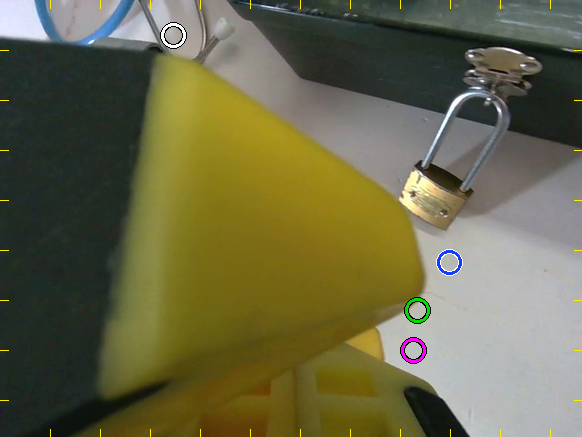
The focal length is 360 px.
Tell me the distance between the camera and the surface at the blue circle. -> 189 mm
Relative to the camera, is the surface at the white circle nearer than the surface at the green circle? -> No
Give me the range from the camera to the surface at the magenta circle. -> 193 mm
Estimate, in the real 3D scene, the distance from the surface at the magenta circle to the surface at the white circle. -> 275 mm
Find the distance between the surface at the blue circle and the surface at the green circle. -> 31 mm
